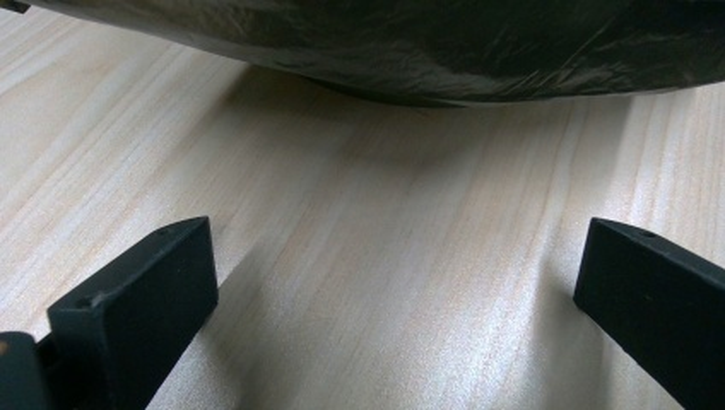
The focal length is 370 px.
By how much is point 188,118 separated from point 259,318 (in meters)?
0.071

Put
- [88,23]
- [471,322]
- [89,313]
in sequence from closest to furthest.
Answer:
[89,313] < [471,322] < [88,23]

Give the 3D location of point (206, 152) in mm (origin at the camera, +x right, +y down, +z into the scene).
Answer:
(-49, -16, 116)

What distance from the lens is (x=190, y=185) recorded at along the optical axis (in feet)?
0.364

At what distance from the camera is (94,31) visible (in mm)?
141

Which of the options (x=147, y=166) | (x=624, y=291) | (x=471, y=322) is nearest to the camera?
(x=624, y=291)

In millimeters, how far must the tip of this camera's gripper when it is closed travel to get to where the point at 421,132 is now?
32

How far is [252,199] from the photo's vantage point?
0.109m

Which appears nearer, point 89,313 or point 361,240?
point 89,313

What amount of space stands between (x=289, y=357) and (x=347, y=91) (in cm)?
8.2

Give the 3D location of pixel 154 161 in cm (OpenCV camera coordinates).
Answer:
(-6.4, -1.3, 11.5)

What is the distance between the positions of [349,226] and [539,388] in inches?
2.43

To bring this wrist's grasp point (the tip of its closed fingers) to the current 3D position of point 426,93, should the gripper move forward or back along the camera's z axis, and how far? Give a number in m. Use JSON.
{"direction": "back", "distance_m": 0.021}

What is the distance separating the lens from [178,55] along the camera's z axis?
135mm

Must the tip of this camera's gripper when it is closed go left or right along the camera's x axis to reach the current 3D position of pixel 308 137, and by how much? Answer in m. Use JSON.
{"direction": "left", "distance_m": 0.027}

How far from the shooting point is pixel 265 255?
0.101 m

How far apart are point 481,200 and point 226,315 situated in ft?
0.253

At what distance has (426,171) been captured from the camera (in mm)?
114

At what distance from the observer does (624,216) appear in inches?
4.21

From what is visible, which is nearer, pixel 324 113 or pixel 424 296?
pixel 424 296

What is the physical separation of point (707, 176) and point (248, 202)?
14.0 centimetres

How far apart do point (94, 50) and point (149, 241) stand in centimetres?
10.8

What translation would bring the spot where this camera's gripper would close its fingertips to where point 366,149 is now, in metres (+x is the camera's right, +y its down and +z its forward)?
(-0.009, -0.024, 0.005)

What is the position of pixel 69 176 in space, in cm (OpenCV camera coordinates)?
(-8.9, -0.8, 11.2)

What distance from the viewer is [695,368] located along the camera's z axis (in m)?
0.060

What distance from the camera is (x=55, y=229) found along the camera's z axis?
0.104 metres
